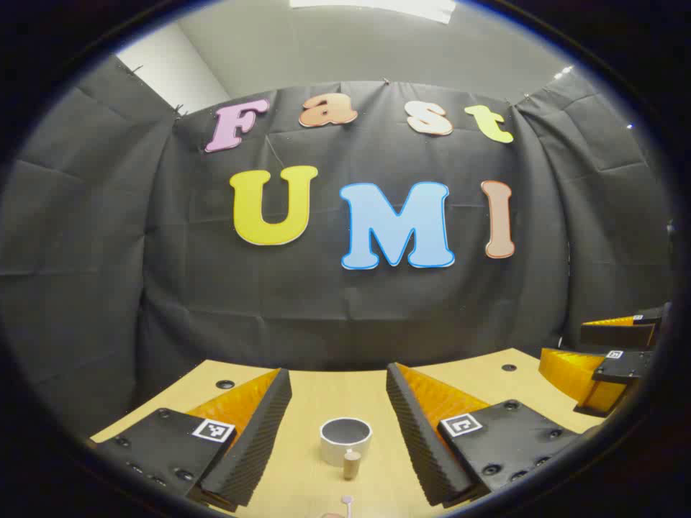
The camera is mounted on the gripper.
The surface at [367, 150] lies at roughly 619 millimetres from the camera.
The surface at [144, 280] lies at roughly 579 millimetres from the camera.
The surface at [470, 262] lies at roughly 616 millimetres from the camera.
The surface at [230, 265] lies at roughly 614 millimetres from the camera.
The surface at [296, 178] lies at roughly 620 millimetres from the camera.
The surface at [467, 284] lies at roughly 612 millimetres from the camera.
